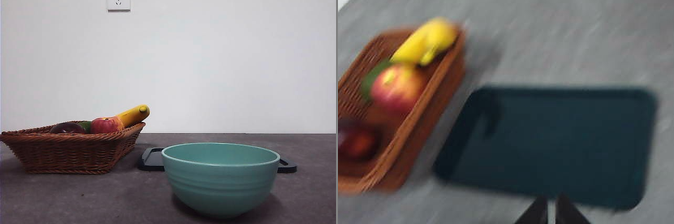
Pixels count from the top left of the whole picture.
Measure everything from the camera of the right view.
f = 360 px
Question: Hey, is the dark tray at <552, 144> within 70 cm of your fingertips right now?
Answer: yes

